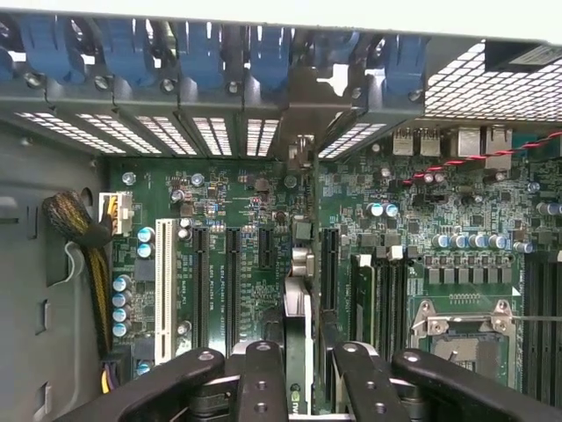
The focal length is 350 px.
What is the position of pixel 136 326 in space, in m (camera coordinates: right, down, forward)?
(-0.089, 0.069, 0.212)

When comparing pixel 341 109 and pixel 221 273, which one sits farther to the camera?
pixel 221 273

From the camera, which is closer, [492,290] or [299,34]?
[299,34]

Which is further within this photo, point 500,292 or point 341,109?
point 500,292

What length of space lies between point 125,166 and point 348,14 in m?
0.178

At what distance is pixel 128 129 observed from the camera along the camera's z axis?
0.469 feet

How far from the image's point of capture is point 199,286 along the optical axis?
214mm

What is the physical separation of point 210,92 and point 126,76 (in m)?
0.025

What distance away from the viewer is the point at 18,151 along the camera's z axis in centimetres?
13.4

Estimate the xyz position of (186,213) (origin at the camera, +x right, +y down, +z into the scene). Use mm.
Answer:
(-58, -1, 215)

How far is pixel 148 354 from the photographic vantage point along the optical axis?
20.9cm

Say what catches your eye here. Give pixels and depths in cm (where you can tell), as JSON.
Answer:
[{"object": "motherboard", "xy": [238, 202], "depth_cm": 21.9}, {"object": "gpu", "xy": [299, 281]}]

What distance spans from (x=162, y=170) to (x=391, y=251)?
0.149 metres

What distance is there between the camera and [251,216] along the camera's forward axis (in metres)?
0.220

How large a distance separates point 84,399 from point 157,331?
0.169ft

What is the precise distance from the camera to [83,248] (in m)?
0.183

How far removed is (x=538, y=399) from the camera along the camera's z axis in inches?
9.37

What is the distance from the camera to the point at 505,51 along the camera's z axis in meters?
0.092
